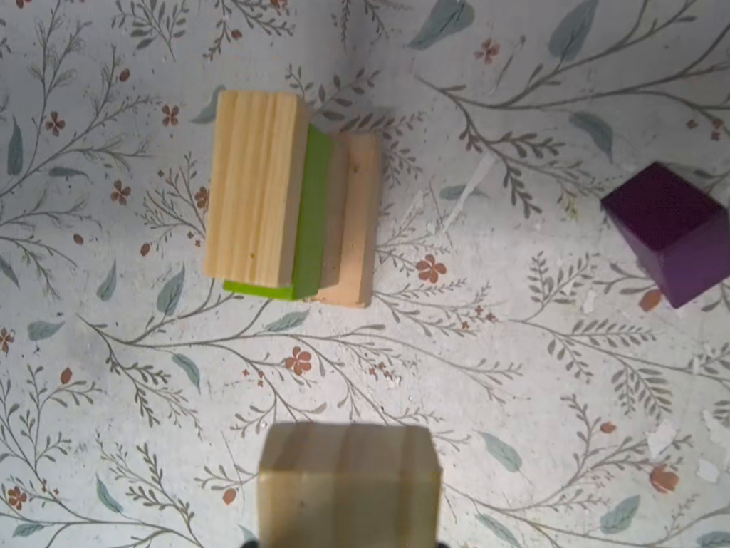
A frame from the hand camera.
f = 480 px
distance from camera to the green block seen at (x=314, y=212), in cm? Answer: 18.6 cm.
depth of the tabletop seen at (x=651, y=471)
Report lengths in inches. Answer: 9.0 in.
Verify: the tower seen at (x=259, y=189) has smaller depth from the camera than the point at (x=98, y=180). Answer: Yes.
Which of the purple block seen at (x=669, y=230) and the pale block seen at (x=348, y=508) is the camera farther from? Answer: The purple block.
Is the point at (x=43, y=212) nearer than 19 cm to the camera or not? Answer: No.
